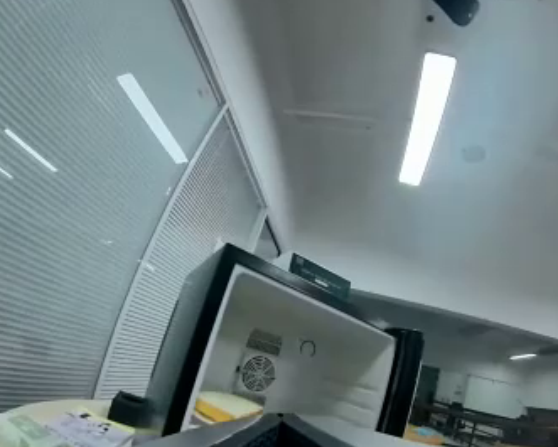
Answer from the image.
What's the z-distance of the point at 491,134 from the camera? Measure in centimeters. Looks like 185.9 centimeters.
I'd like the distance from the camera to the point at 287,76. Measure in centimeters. The point at 287,76 sits about 233.9 centimeters away.
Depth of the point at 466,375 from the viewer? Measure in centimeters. About 326.5 centimeters.
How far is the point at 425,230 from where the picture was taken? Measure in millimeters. It's 3006 millimeters away.
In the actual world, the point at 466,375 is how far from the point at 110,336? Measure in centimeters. Around 504.2 centimeters, point to point.
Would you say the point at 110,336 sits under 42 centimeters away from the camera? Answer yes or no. no
